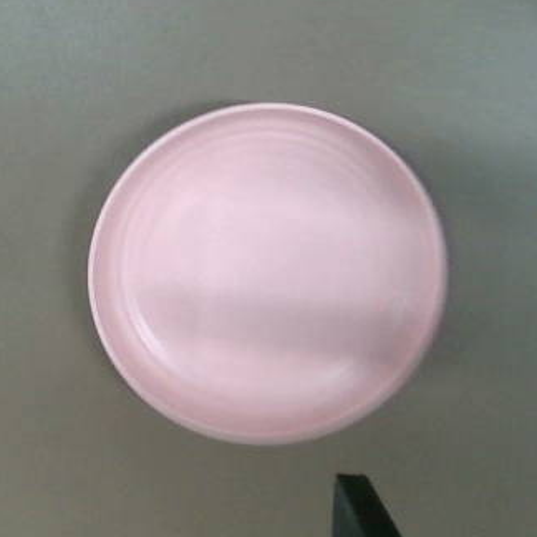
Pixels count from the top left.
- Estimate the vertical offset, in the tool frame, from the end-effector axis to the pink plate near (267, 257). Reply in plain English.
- The up/down move of the end effector in its own frame that lines it up with the pink plate near (267, 257) is 0.048 meters up.
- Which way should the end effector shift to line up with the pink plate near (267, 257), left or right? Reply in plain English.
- To line up with the pink plate near (267, 257), the gripper must shift right.
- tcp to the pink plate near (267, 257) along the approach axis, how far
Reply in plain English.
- Along the gripper's pointing direction, the pink plate near (267, 257) lies ahead of the fingertips by 0.219 meters.
